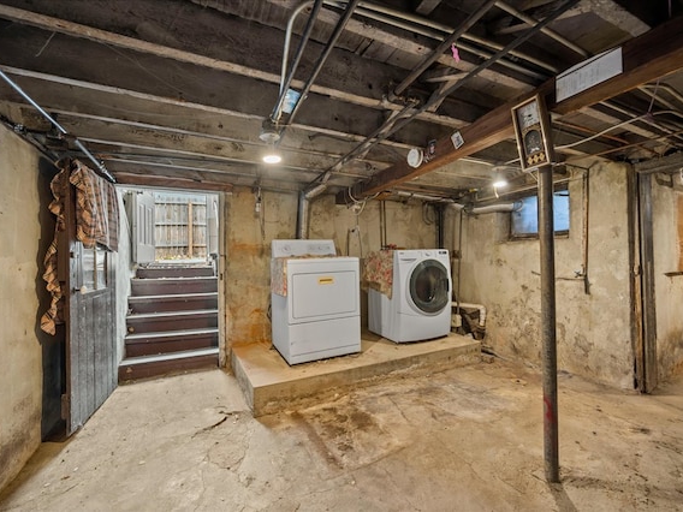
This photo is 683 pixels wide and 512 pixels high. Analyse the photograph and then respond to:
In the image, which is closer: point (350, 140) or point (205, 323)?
point (350, 140)

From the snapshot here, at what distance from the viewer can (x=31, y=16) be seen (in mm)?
1102

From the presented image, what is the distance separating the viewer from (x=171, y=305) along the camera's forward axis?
13.1 ft

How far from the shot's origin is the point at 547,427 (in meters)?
1.61

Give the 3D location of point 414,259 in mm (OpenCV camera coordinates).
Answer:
(841, 35, 3447)

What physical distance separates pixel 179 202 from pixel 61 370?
6.69 m

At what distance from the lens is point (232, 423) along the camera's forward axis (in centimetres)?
235

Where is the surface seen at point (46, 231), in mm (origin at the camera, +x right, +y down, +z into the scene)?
(-2109, -176, 2212)

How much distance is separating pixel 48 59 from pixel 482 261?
4.27 meters

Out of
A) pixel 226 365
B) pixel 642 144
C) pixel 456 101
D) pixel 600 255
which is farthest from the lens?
pixel 226 365

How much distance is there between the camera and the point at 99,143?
234 centimetres

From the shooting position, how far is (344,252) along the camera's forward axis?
13.6ft

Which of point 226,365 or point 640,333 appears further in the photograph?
point 226,365

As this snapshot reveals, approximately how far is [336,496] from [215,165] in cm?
270

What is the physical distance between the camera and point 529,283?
342cm

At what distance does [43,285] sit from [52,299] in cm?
12

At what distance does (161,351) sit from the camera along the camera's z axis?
11.7 ft

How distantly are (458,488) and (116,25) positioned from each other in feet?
8.71

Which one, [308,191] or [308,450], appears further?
[308,191]

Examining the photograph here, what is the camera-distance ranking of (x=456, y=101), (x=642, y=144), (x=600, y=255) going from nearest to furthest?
1. (x=456, y=101)
2. (x=642, y=144)
3. (x=600, y=255)

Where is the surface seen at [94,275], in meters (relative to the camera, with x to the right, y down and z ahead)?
(-2.10, 0.17, 2.62)

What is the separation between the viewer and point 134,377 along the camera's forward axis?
3.24 m

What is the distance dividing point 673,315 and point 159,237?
952 centimetres
